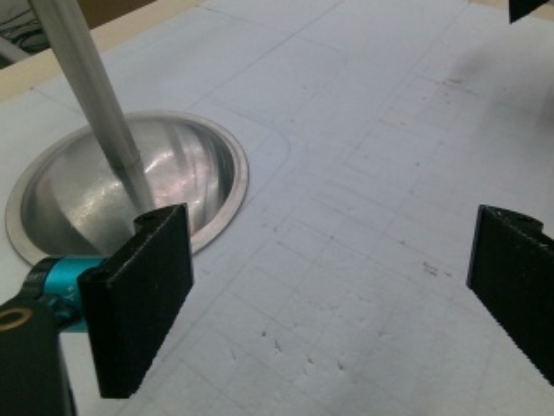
Which is at less depth: the point at (225, 71) or the point at (215, 134)? -> The point at (215, 134).
From the camera's point of view, is the point at (442, 82) or the point at (456, 274) farther away? -> The point at (442, 82).
Camera distance of the point at (371, 241)? -> About 21.6 centimeters.
From this vantage point, how far off is the point at (196, 45)? -> About 36.9 centimeters.
For the log: distance between the point at (225, 71) and the point at (215, 134)? -> About 9.0 centimeters.
Depth estimate for the point at (307, 299), please. -> About 19.3 centimeters.
